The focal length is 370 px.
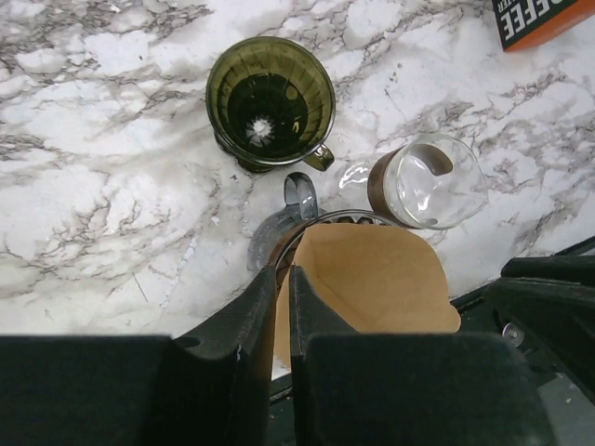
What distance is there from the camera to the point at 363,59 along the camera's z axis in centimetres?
40.0

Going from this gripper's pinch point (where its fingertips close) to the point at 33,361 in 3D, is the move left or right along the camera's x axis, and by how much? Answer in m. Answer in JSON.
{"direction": "left", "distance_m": 0.017}

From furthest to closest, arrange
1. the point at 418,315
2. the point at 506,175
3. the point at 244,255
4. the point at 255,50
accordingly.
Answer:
1. the point at 506,175
2. the point at 244,255
3. the point at 255,50
4. the point at 418,315

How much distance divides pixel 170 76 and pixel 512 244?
1.411 feet

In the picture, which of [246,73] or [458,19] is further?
[458,19]

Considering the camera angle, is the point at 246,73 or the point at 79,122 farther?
the point at 79,122

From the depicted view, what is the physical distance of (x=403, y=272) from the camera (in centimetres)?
22.7

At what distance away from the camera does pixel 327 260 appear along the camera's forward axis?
0.21 metres

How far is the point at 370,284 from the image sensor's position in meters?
0.23

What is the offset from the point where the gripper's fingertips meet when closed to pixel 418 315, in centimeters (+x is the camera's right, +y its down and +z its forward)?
(8.0, 3.6, 7.7)

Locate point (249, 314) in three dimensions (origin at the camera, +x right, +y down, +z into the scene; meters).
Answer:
(-0.013, 0.022, 0.092)

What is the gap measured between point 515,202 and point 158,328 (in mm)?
430

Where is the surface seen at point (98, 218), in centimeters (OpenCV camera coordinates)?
(-19.2, -0.8, 34.2)

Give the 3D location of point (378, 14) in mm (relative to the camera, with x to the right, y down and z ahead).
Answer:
(87, -239, 404)

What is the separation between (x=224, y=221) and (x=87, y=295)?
145 millimetres

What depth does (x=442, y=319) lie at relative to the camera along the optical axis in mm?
217

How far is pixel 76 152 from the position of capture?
0.34 m

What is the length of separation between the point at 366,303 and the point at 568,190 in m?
0.38

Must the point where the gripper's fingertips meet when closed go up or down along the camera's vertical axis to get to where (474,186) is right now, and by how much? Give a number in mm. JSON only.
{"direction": "up", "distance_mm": 51}

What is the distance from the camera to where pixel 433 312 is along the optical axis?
221mm

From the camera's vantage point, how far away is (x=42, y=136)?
333 millimetres

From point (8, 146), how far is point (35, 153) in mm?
22

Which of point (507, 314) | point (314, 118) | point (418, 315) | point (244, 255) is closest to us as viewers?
point (507, 314)

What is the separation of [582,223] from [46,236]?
0.61 m

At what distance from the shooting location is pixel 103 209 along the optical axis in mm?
343

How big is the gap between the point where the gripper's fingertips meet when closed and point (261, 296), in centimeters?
4.3

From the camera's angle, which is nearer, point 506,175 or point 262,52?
point 262,52
